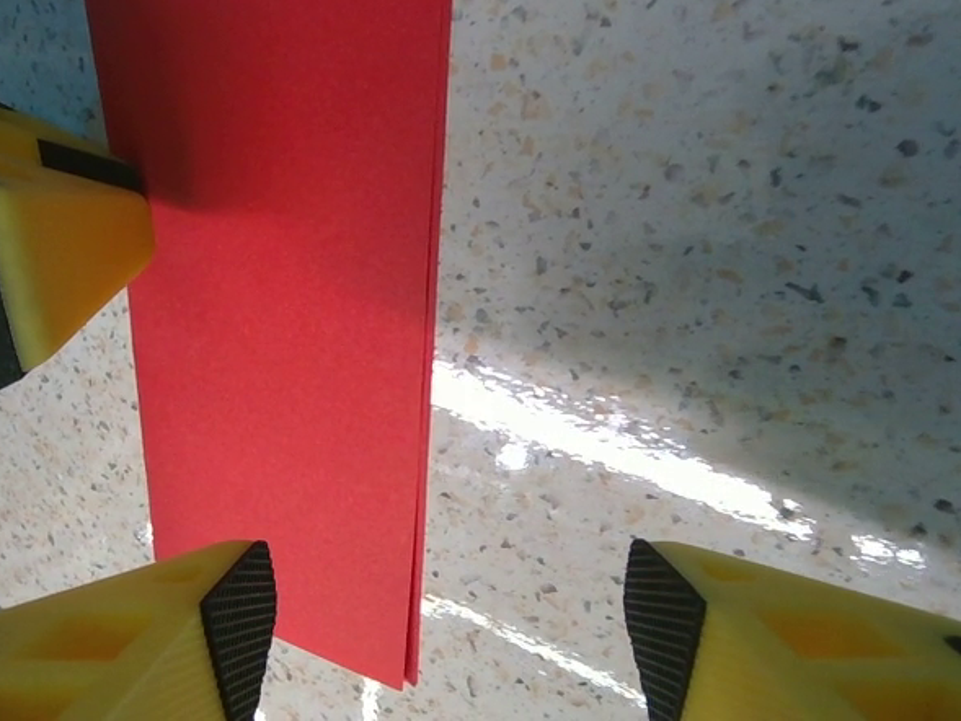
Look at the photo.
To line up with the paper at 284,265, the gripper must shift left.
Ignoring sideways offset, the paper at 284,265 is ahead of the fingertips along the gripper's axis by 2.7 in.
